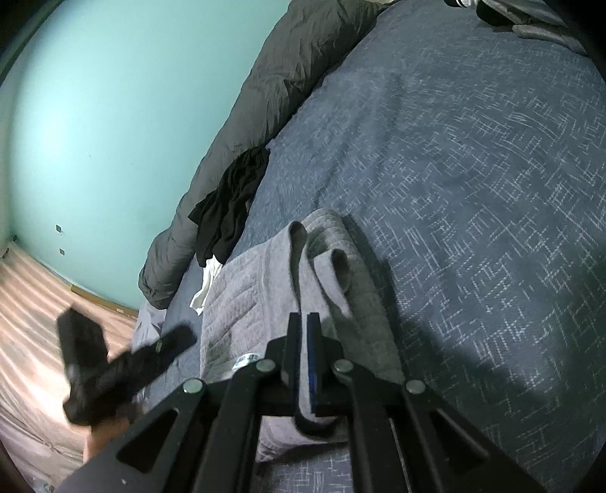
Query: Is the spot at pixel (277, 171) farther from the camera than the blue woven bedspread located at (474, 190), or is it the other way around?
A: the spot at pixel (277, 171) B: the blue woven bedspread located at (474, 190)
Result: A
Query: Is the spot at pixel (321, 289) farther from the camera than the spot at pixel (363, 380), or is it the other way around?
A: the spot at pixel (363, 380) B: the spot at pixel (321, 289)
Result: B
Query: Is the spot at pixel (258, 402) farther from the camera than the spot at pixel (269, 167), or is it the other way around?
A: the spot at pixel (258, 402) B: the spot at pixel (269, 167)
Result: B
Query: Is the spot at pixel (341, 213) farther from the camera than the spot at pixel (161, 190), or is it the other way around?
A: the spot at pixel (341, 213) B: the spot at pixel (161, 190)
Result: B
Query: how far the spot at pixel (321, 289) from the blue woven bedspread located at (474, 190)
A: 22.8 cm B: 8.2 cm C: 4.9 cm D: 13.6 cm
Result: D
